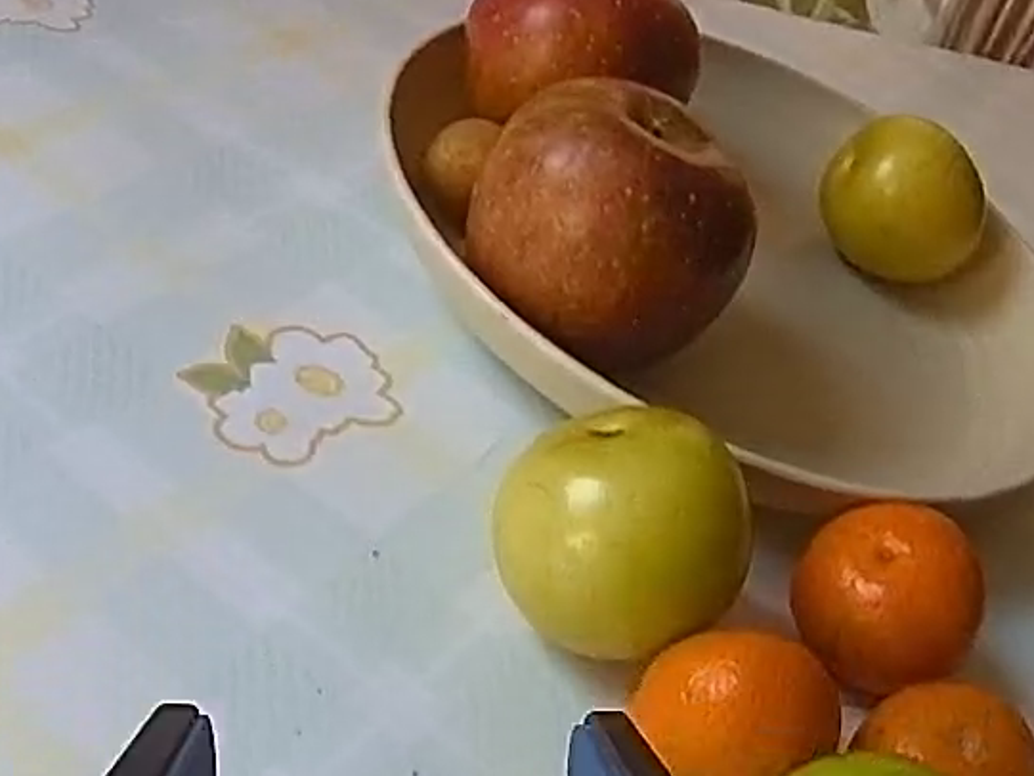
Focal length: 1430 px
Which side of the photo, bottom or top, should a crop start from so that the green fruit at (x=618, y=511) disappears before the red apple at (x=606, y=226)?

Bottom.

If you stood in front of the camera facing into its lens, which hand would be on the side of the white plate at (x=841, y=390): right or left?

Left.

